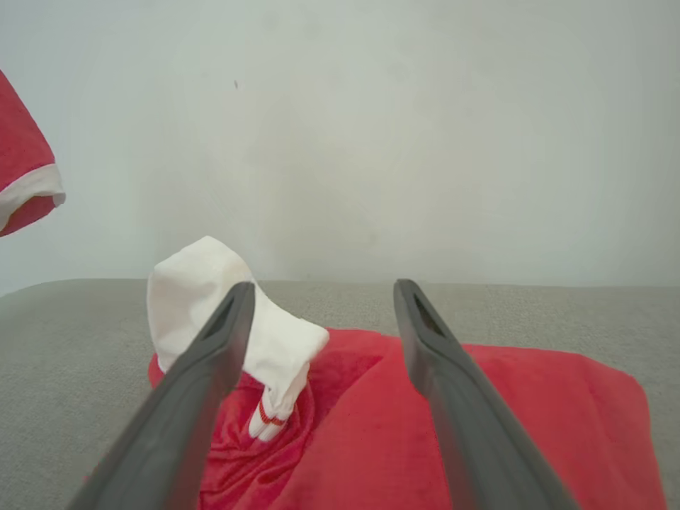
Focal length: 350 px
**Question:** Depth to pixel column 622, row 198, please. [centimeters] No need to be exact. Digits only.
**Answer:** 45

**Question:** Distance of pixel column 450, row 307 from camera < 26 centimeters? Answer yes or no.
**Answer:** no

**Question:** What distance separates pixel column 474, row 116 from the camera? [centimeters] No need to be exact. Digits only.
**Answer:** 46

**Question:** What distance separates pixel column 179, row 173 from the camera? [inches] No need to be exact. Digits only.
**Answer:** 24

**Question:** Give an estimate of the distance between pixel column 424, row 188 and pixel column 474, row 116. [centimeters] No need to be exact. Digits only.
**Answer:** 11

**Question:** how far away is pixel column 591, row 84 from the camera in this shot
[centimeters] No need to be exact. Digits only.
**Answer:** 42

